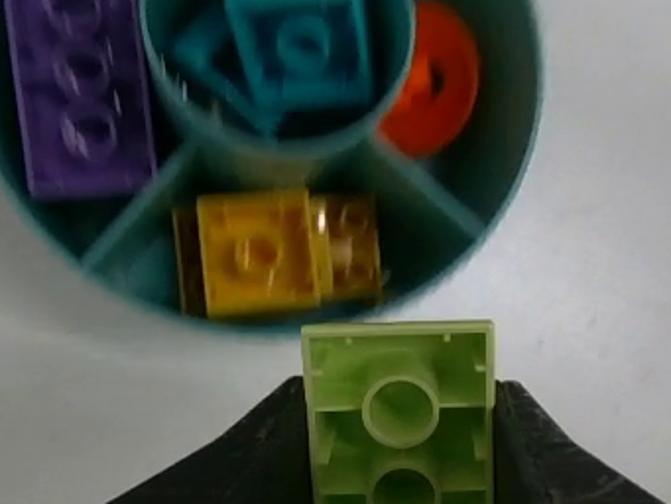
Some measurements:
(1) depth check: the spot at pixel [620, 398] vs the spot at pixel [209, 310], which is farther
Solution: spot at pixel [620, 398]
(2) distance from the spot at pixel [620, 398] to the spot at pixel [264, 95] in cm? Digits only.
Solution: 20.3
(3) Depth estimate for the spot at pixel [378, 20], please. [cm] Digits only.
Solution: 20.0
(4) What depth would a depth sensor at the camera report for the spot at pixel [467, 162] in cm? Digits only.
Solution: 24.0
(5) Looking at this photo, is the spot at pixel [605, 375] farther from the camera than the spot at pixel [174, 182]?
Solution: Yes.
